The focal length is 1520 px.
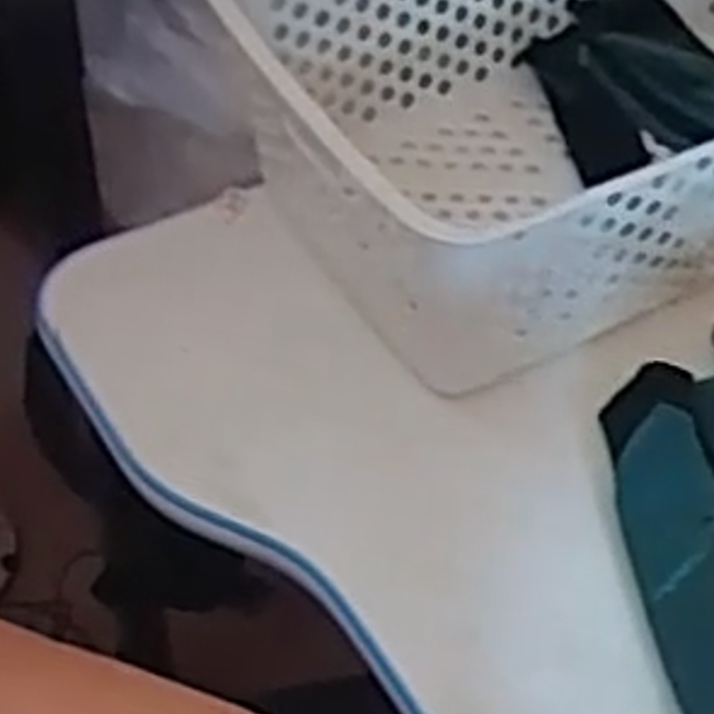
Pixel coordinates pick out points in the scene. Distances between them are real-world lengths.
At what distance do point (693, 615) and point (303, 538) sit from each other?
0.163m

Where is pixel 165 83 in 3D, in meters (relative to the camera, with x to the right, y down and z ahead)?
(-0.102, -0.146, 0.838)

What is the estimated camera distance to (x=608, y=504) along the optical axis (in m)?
0.630

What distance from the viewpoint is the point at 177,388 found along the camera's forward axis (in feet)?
2.294

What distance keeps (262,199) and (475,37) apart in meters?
0.146

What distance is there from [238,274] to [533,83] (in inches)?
8.03

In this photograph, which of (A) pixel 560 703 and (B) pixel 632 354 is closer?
(A) pixel 560 703

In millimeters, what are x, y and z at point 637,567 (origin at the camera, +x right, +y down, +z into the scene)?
(113, 85, 604)

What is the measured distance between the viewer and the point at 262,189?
2.551 ft

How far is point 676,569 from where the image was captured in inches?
23.34

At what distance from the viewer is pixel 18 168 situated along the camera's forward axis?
1.095 m

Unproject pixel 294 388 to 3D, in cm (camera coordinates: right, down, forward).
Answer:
(-2.8, 1.5, 69.5)

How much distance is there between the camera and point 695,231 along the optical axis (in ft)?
2.210

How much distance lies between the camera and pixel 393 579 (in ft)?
2.015

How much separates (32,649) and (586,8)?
1.764 feet

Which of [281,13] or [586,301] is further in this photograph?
[281,13]

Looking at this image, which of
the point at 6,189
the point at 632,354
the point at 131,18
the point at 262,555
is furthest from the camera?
the point at 6,189

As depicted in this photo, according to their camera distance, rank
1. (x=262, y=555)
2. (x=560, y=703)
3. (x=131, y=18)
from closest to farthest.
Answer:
(x=560, y=703), (x=262, y=555), (x=131, y=18)

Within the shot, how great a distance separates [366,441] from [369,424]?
10 mm

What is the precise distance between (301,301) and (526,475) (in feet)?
0.487

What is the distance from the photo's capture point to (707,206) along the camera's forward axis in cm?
66.1

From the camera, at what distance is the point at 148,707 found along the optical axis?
1.348ft

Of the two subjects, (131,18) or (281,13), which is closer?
(281,13)
